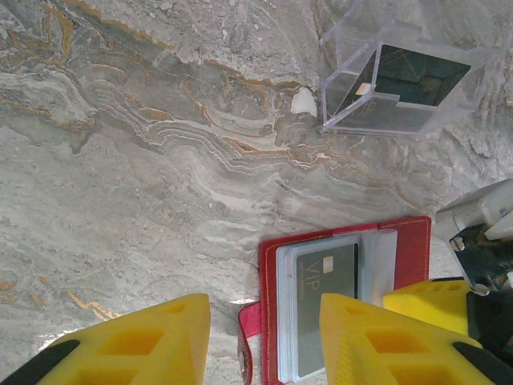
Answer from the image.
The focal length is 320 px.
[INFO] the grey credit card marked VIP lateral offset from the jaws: right 0.044 m
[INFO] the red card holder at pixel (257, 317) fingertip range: 0.119 m
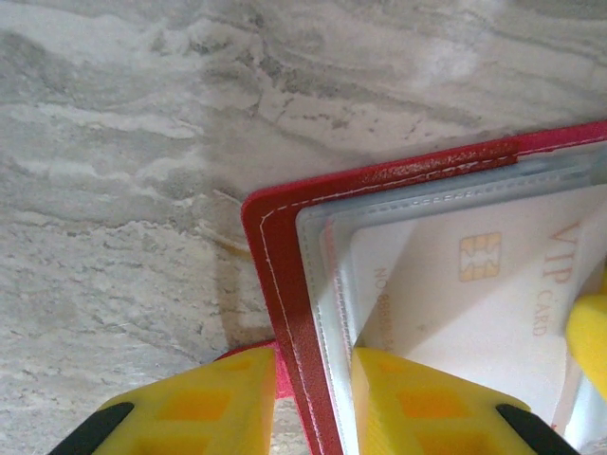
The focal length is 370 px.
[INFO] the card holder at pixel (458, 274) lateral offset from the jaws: right 0.032 m
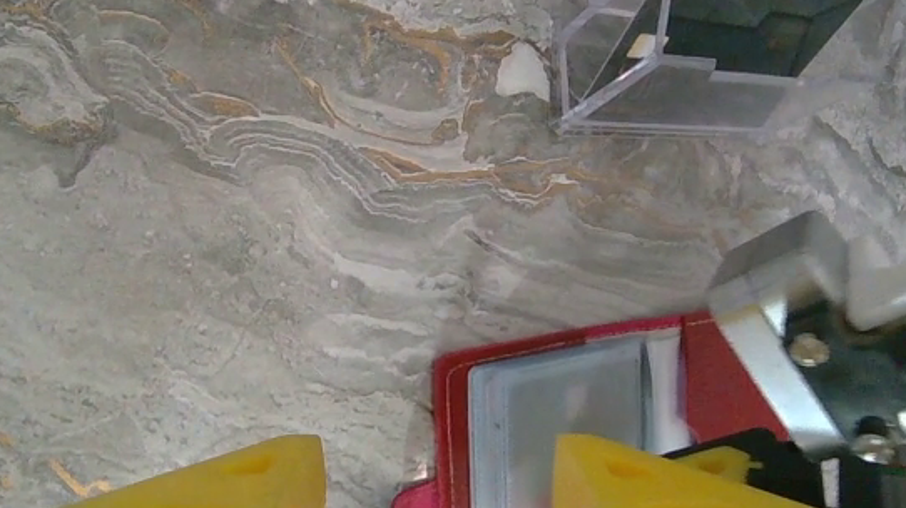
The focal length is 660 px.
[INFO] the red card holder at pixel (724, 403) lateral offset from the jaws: right 0.112 m
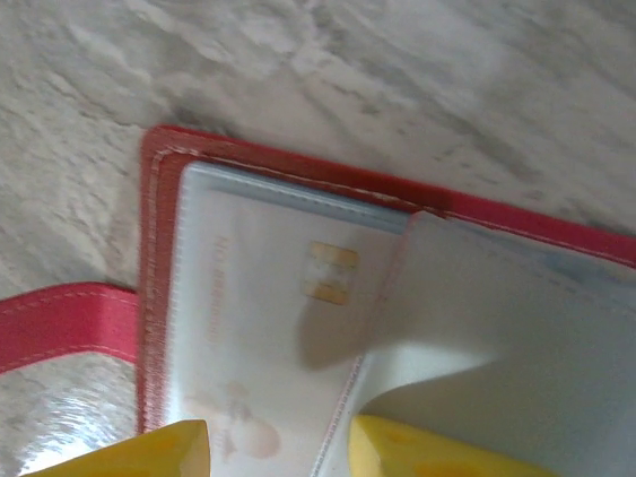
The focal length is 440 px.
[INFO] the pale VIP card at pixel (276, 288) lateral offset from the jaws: left 0.001 m
